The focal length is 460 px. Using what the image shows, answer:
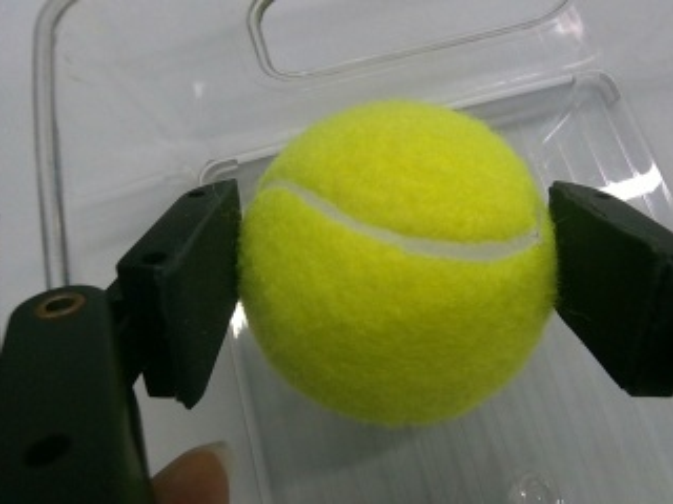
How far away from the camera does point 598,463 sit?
121mm

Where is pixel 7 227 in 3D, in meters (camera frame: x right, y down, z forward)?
(-0.111, -0.008, 0.161)

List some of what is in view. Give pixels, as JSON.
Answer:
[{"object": "tennis ball", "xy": [396, 261]}]

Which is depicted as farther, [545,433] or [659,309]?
[545,433]

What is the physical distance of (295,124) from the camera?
156 millimetres

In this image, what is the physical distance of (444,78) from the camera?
15.6cm

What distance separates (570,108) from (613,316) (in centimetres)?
9.6

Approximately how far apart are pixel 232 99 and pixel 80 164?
5.7cm

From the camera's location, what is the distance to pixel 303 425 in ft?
0.417

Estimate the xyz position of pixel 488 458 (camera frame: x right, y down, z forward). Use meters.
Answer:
(0.042, 0.057, 0.122)

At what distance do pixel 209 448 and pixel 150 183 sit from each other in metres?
0.088

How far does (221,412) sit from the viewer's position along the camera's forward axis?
0.130 meters

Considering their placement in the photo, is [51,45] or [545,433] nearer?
[545,433]

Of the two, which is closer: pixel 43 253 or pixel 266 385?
pixel 266 385

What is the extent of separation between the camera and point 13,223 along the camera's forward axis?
0.161m

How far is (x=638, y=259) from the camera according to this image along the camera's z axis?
7.4cm

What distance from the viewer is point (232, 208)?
99 mm

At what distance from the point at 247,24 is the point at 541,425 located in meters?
0.167
